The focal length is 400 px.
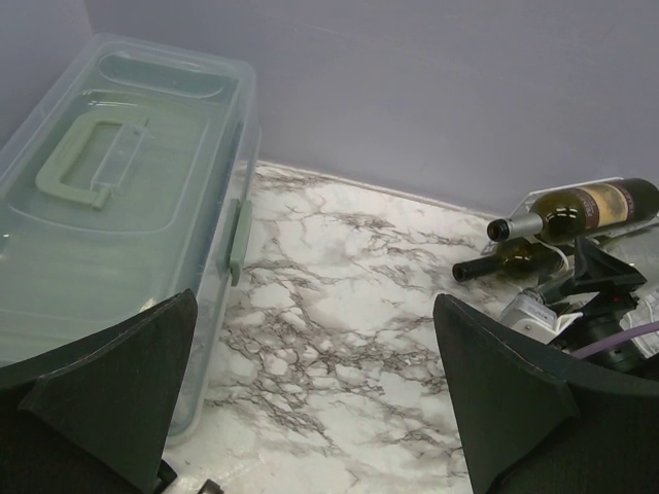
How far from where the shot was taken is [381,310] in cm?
57.5

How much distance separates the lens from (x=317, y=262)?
59.8cm

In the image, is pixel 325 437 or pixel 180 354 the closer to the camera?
pixel 180 354

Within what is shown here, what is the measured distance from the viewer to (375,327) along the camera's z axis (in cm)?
55.7

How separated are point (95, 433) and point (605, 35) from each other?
646mm

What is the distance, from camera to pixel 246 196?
0.49m

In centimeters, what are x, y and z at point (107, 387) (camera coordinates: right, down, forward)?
(-5.2, 3.1, 9.2)

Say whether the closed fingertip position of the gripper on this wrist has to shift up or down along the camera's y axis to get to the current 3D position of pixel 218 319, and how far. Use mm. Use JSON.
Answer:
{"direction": "down", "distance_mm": 48}

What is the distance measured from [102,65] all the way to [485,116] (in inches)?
19.99

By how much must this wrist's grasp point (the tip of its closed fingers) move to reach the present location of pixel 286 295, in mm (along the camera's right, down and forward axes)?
(-57, 41, 407)

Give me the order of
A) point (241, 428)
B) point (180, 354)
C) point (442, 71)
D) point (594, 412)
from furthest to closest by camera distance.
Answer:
point (442, 71)
point (241, 428)
point (180, 354)
point (594, 412)

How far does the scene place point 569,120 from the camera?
592 mm

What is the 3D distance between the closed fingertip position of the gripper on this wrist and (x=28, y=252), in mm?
258

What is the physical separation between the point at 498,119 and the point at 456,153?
0.08m

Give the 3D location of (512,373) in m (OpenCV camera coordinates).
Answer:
(0.038, 0.026, 0.086)

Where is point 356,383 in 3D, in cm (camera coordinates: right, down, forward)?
(3.0, 16.5, 50.5)

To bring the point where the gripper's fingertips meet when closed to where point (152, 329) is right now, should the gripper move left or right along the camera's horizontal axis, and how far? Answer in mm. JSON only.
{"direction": "left", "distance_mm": 44}

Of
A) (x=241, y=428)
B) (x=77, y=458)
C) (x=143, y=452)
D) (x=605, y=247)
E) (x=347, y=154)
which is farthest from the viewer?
(x=347, y=154)

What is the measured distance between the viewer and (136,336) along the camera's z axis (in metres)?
0.10

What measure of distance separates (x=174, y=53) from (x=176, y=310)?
0.45 meters

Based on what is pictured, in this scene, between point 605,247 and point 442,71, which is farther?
point 442,71

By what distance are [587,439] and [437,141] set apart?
632 millimetres

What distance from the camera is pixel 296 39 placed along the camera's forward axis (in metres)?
0.54

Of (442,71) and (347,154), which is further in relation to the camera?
(347,154)

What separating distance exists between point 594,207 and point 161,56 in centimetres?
57.0

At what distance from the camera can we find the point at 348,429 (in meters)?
0.47

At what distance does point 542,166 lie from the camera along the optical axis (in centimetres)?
65.9
